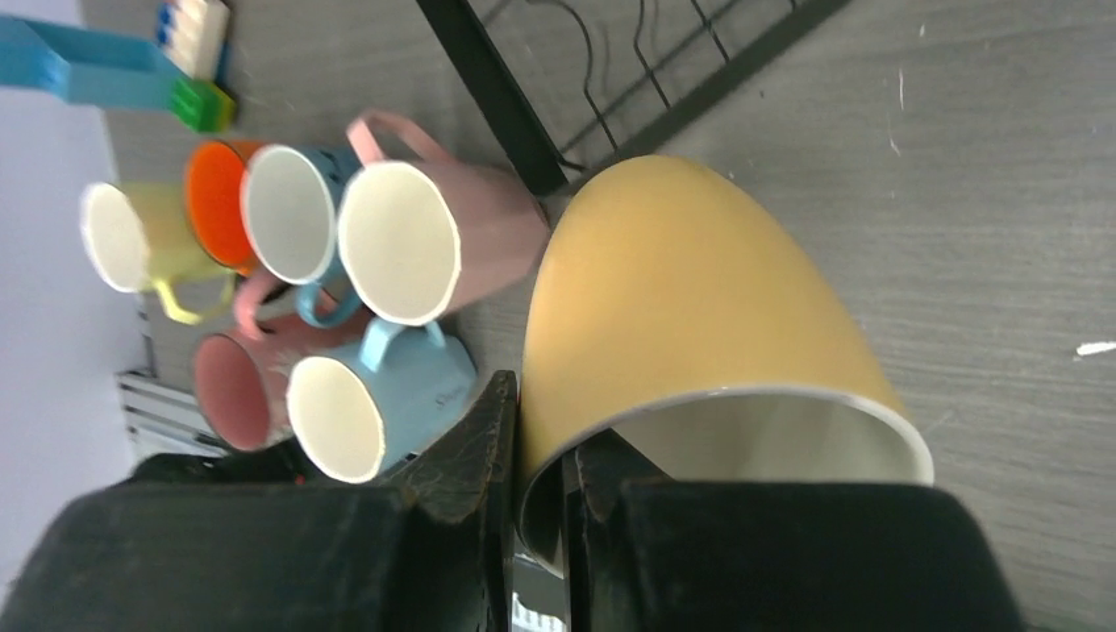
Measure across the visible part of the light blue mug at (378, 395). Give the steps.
Real size ≈ 12.5 cm
Opposite edges: (299, 440), (464, 348)
Size in pixels = √((464 − 299)² + (440 − 348)²) = 189 px
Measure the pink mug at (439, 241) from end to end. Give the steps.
Real size ≈ 10.3 cm
Opposite edges: (347, 192), (514, 281)
Size in pixels = √((514 − 347)² + (281 − 192)²) = 189 px
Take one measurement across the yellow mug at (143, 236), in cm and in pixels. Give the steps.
Real size ≈ 11.3 cm
Opposite edges: (110, 184), (197, 321)
Size in pixels = √((197 − 110)² + (321 − 184)²) = 162 px
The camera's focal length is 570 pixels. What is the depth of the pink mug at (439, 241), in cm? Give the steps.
Distance from the camera = focal length × real size ÷ size in pixels = 570 × 10.3 ÷ 189 = 31.1 cm
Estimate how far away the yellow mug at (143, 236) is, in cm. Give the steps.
Distance from the camera = focal length × real size ÷ size in pixels = 570 × 11.3 ÷ 162 = 39.8 cm
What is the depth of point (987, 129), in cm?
25.5
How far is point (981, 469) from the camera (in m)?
0.29
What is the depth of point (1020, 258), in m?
0.26
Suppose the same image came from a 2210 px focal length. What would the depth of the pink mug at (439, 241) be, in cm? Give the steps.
Distance from the camera = focal length × real size ÷ size in pixels = 2210 × 10.3 ÷ 189 = 120.4 cm
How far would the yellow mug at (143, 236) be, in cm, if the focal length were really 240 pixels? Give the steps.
Distance from the camera = focal length × real size ÷ size in pixels = 240 × 11.3 ÷ 162 = 16.7 cm
